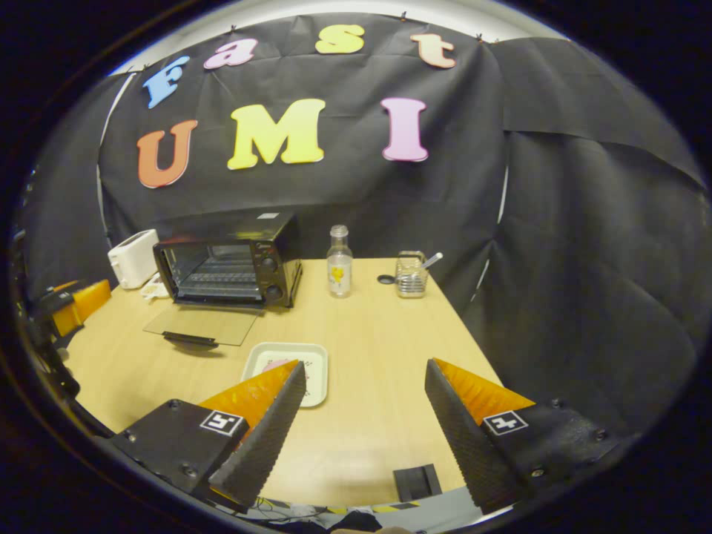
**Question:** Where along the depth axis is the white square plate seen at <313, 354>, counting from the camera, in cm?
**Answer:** It's 40.9 cm away.

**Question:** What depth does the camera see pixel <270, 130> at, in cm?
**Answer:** Maybe 69.1 cm.

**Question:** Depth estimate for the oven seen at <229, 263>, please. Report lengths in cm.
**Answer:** Roughly 66.1 cm.

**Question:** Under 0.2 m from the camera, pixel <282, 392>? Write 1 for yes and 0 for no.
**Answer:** 1

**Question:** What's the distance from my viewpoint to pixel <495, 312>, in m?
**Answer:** 0.872 m.

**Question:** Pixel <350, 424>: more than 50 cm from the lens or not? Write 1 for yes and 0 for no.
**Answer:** 0

